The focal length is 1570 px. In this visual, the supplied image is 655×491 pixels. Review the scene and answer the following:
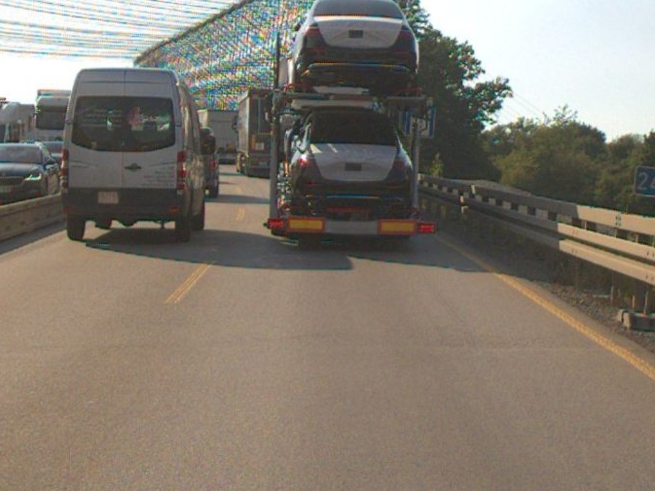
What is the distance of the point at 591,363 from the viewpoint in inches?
437

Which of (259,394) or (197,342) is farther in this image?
(197,342)

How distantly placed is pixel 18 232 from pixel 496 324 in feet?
44.7

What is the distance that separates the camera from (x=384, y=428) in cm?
859

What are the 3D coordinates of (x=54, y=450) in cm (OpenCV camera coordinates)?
(-135, 96, 788)

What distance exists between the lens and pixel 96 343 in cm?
1219

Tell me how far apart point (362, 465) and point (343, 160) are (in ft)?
51.1

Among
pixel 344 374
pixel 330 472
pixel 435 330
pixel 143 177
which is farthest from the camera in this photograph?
pixel 143 177

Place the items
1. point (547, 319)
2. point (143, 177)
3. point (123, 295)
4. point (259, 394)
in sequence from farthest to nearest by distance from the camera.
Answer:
point (143, 177), point (123, 295), point (547, 319), point (259, 394)

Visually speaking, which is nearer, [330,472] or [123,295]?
[330,472]

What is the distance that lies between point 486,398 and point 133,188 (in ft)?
49.1

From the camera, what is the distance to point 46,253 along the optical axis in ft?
73.4

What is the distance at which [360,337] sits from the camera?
12679 millimetres

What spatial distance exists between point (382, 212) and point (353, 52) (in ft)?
10.4

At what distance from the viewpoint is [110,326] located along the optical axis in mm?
13345

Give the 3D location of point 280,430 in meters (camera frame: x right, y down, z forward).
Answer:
(-0.25, 0.93, 8.42)

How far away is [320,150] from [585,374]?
12.9 metres

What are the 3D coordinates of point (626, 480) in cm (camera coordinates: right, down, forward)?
(138, 104, 731)

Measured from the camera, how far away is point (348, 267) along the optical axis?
20341mm

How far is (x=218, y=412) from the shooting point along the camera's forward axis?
903cm

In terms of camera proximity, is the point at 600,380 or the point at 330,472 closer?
the point at 330,472

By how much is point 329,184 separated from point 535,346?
1099cm

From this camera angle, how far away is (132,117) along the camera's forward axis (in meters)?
23.9
